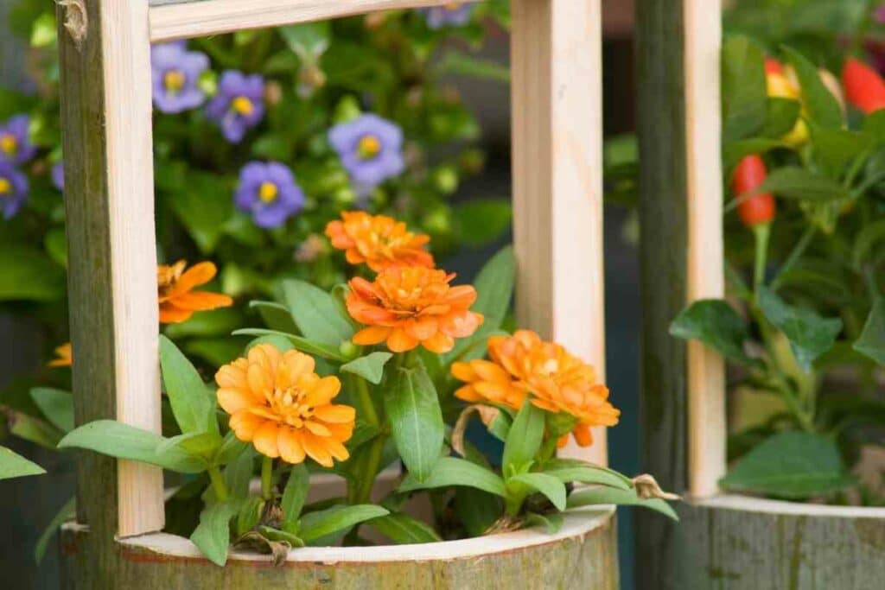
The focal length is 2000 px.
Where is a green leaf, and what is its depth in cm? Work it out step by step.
Pixel: (131, 445)
Endpoints: (71, 431), (206, 465)
Apparent size = √((206 − 71)² + (465 − 431)²) = 139 px
Physical size ≈ 4.2 cm
Distance = focal length × physical size / apparent size = 2000 × 4.2 / 139 = 60.4 cm
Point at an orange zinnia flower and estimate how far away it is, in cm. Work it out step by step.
Pixel: (538, 381)
Endpoints: (453, 364), (620, 411)
Apparent size = √((620 − 453)² + (411 − 364)²) = 173 px
Physical size ≈ 5.5 cm
Distance = focal length × physical size / apparent size = 2000 × 5.5 / 173 = 63.6 cm
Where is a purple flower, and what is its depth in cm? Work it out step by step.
Pixel: (369, 150)
Endpoints: (349, 121), (388, 178)
Apparent size = √((388 − 349)² + (178 − 121)²) = 69 px
Physical size ≈ 2.8 cm
Distance = focal length × physical size / apparent size = 2000 × 2.8 / 69 = 81.2 cm
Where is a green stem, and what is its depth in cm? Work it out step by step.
Pixel: (760, 254)
Endpoints: (756, 292), (764, 223)
Apparent size = √((764 − 756)² + (292 − 223)²) = 69 px
Physical size ≈ 2.6 cm
Distance = focal length × physical size / apparent size = 2000 × 2.6 / 69 = 75.4 cm
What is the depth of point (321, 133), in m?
0.857
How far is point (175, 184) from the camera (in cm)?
80.3
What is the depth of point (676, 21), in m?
0.699
